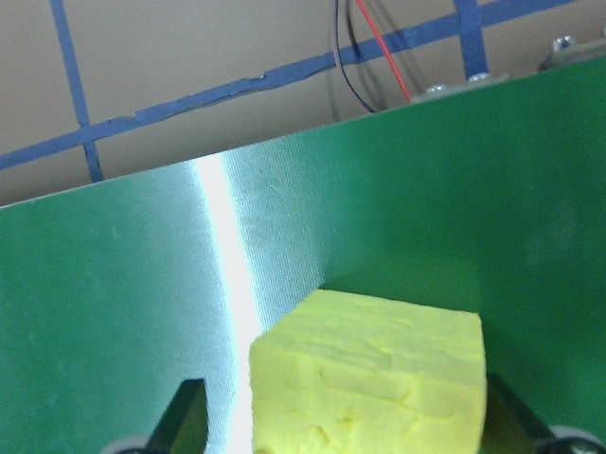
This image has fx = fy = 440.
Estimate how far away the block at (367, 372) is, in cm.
11.9
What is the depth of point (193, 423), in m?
0.128
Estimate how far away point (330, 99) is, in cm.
23.0
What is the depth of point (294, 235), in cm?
17.4
